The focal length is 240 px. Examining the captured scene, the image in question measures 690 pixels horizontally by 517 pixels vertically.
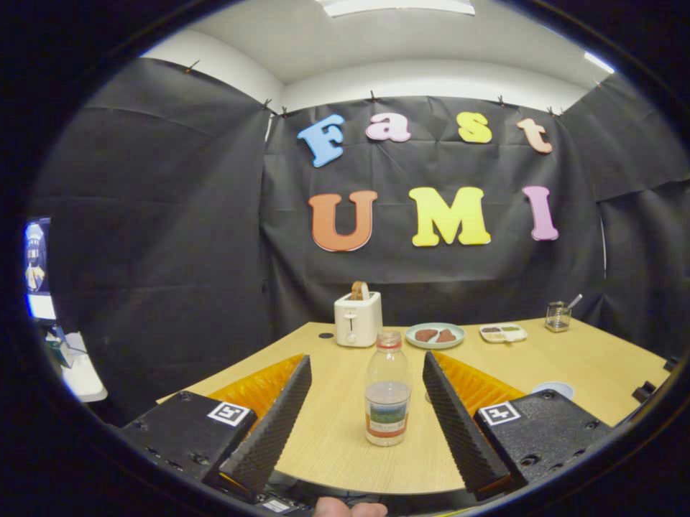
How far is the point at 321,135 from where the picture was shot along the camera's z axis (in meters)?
1.11

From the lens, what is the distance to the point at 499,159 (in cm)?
86.6

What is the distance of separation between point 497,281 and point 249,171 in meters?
1.26

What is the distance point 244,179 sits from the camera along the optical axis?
3.280 feet

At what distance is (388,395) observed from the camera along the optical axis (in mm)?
218

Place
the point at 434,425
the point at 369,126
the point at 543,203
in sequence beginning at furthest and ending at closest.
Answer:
the point at 369,126 → the point at 543,203 → the point at 434,425

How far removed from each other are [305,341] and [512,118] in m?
1.64

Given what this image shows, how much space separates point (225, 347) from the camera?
84.0cm

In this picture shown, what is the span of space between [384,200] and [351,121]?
611 mm

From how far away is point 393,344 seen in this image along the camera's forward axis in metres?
0.24

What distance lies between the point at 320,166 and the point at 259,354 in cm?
97.7

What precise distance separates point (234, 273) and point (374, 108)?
122.7cm

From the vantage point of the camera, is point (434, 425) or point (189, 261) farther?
point (189, 261)

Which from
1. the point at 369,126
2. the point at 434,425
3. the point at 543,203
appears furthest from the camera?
the point at 369,126

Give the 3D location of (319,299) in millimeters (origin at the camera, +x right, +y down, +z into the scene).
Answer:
(-110, 196, 980)

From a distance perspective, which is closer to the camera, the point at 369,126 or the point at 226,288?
the point at 226,288

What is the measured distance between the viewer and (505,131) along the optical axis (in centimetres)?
86.0

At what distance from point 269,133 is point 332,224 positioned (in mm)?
826

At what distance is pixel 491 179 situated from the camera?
0.87m

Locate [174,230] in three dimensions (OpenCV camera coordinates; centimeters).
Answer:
(-67.7, -13.5, 74.3)

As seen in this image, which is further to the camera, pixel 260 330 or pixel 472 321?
pixel 260 330

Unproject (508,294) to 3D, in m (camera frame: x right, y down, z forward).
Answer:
(0.671, 0.167, 0.793)

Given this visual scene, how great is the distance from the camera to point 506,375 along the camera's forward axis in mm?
369
